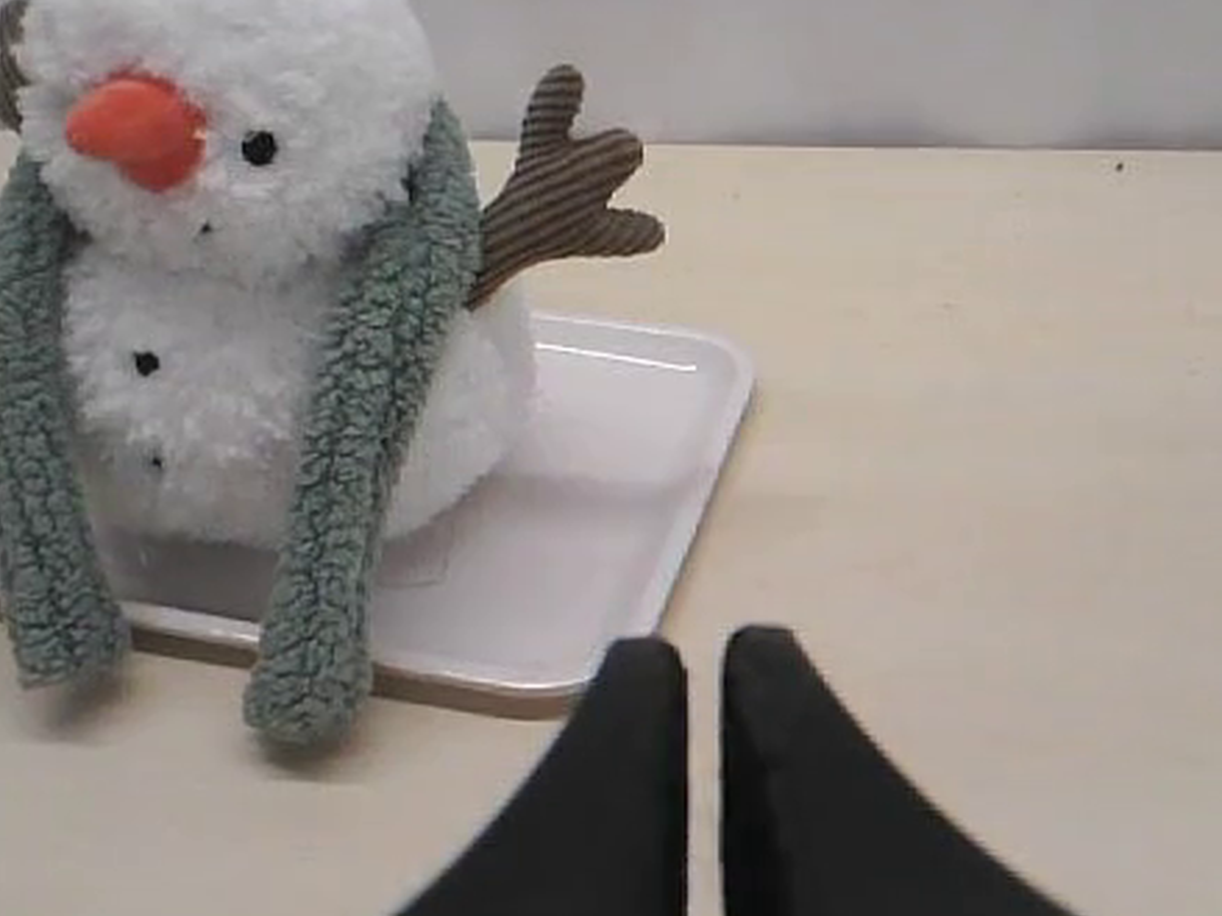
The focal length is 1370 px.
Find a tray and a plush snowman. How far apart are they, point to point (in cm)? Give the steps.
Tray: pixel (505, 599), depth ≈ 41.0 cm
Plush snowman: pixel (246, 329), depth ≈ 36.3 cm
Offset across the image ≈ 10.0 cm
Depth offset = 41.0 - 36.3 = 4.7 cm
Distance = √(offset across the image² + depth offset²) = √(10.0² + 4.7²) = 11.0 cm
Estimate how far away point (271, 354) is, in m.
0.363
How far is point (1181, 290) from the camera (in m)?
0.566
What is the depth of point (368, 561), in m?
0.353
